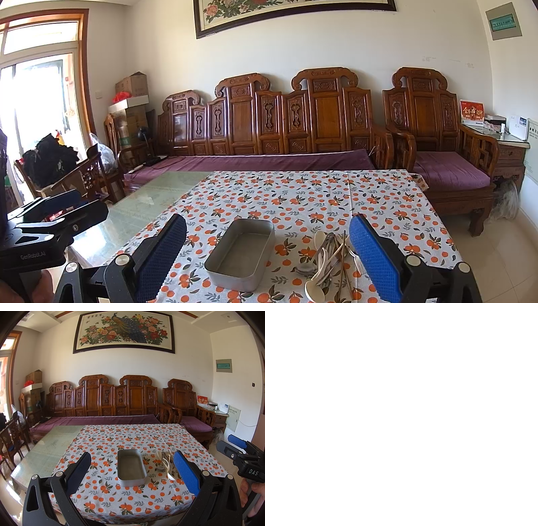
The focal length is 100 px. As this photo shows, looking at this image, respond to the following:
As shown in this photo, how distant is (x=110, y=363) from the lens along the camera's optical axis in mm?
1443

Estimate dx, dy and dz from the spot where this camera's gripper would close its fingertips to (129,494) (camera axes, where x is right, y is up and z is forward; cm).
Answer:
(-1.0, -25.5, 21.1)

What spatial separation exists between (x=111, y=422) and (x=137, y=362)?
1.062m

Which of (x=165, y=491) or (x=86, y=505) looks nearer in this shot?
(x=86, y=505)

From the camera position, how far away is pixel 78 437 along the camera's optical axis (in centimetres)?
73.9

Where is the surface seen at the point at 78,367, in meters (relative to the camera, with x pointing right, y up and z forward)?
(-0.930, 0.974, 1.400)

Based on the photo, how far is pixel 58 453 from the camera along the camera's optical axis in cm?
52.4

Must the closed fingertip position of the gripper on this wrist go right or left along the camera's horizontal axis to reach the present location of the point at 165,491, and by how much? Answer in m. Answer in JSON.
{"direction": "right", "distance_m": 0.142}

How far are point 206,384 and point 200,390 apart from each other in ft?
0.815

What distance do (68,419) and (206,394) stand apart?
8.897ft

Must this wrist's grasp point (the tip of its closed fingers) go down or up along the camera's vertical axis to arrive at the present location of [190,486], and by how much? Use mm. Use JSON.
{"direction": "down", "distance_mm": 21}

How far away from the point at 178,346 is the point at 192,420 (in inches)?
54.66

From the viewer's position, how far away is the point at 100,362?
1.417 metres

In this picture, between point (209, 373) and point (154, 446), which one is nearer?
point (154, 446)

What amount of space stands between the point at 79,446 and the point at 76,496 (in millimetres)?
383

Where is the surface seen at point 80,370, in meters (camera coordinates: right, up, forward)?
(-0.903, 0.930, 1.420)

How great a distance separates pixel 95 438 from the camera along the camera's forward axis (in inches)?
28.95

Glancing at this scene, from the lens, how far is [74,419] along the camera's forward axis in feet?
4.661

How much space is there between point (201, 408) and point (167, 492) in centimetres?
165.0

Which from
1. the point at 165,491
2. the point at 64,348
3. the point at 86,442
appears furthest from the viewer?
the point at 64,348

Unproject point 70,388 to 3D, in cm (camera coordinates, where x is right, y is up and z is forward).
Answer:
(-110.8, 62.7, 149.7)

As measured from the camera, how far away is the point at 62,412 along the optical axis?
152.4 centimetres

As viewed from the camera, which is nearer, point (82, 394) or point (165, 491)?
point (165, 491)

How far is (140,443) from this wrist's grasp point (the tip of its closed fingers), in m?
0.580

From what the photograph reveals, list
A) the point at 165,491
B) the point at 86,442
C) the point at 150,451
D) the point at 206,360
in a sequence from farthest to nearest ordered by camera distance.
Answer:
1. the point at 206,360
2. the point at 86,442
3. the point at 150,451
4. the point at 165,491

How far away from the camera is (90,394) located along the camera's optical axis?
5.009 ft

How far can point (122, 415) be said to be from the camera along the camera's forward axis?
63.57 inches
